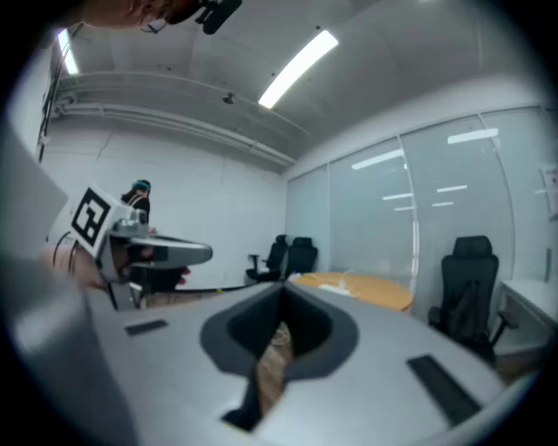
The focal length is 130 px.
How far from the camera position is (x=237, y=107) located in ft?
6.447

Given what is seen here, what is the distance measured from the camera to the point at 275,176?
292.0 centimetres

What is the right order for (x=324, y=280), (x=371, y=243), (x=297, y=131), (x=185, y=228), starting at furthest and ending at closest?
(x=297, y=131), (x=185, y=228), (x=371, y=243), (x=324, y=280)

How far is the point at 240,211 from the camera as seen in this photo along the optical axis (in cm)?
242.7

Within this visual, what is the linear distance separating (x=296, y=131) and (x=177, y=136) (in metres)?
2.492

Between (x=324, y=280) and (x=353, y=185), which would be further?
(x=353, y=185)

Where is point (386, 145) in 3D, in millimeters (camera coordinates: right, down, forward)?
(1264, -894, 1221)

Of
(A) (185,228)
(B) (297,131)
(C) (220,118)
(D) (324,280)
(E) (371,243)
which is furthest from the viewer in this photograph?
(B) (297,131)

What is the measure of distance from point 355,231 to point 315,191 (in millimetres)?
969

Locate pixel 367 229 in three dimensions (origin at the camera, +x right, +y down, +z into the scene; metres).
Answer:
(1.003, 0.118, 1.391)

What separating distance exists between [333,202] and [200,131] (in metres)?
2.391

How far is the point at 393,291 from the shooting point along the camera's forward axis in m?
0.775

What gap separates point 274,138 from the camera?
2823mm

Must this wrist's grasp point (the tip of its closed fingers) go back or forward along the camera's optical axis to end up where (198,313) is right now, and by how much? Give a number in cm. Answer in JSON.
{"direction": "back", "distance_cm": 5.8}

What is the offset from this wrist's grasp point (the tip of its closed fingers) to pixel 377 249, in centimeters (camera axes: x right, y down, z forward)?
(107.1, 28.2, 115.2)

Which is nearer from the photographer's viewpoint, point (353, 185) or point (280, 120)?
point (353, 185)

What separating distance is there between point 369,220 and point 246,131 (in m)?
2.804

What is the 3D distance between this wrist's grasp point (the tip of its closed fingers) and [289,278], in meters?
1.887

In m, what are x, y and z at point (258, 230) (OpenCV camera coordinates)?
(-0.474, 0.217, 2.588)

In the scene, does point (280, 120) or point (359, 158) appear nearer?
point (359, 158)

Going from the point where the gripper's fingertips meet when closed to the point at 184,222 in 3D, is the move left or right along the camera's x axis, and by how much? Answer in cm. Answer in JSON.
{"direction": "left", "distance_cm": 162.3}

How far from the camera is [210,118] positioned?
2.048 metres

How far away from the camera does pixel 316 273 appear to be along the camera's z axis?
4.510 feet

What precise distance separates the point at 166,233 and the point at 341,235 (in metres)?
2.672

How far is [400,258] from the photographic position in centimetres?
104.0

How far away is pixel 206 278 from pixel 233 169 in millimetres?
2086

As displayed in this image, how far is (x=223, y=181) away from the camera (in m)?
2.301
